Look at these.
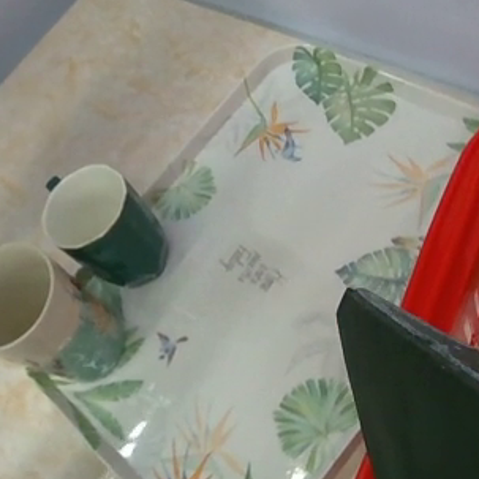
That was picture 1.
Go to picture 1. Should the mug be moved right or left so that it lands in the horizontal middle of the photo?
Right.
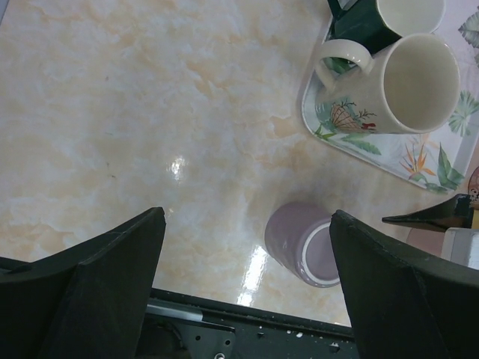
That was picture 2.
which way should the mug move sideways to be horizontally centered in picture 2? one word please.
Left.
